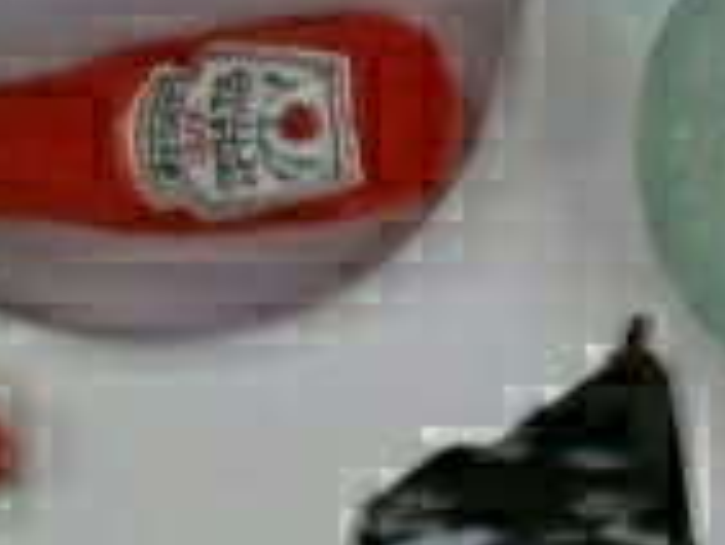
Query: The spot at pixel x=593, y=465 or the red ketchup bottle at pixel x=156, y=136: which one is nearer the camera?
Result: the spot at pixel x=593, y=465
Query: Less than 300 mm from the camera: is that where the spot at pixel x=84, y=444 is? Answer yes or no.
Result: no
Query: Which one is closer up, the spot at pixel x=254, y=177 or the spot at pixel x=542, y=537?
Result: the spot at pixel x=542, y=537
Query: In this picture, how far from the camera is the spot at pixel x=146, y=501? Give it in mm.
Result: around 601 mm
Query: Measure the straight-line distance from the spot at pixel x=254, y=177 to the red ketchup bottle at pixel x=156, y=136. Give it in mm.
Result: around 35 mm
